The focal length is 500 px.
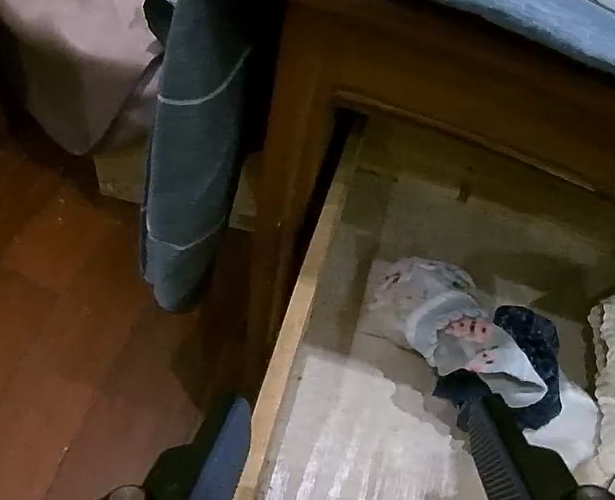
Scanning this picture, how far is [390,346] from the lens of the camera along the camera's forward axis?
0.308m

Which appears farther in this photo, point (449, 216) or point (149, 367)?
point (149, 367)

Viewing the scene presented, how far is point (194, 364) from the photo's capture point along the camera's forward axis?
0.553m

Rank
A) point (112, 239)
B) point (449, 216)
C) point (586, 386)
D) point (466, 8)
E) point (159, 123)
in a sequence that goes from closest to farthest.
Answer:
point (466, 8) < point (159, 123) < point (586, 386) < point (449, 216) < point (112, 239)

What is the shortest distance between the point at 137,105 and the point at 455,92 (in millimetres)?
404

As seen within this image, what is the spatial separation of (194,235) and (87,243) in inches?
15.33

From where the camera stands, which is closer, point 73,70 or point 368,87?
point 368,87

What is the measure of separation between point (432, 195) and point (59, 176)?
568mm

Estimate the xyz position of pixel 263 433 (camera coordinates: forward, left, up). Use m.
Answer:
(0.200, 0.020, -0.078)

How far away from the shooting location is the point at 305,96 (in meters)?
0.232

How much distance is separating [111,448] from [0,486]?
0.483ft

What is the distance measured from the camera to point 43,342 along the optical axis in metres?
0.535

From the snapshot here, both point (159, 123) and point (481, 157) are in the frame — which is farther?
point (481, 157)

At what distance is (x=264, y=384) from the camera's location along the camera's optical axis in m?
0.214

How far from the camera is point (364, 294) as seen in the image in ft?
1.074

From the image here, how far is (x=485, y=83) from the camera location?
0.198 m

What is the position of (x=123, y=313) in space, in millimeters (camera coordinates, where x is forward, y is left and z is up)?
(576, 227, -75)

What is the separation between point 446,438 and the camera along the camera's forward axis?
10.86 inches

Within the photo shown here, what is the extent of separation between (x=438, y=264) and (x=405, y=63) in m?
0.137

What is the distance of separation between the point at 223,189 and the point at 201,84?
0.095 m

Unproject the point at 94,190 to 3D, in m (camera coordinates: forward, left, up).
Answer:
(0.675, 0.313, 0.087)

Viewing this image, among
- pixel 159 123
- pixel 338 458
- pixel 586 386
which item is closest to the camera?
pixel 159 123

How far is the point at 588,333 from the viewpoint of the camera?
13.23 inches
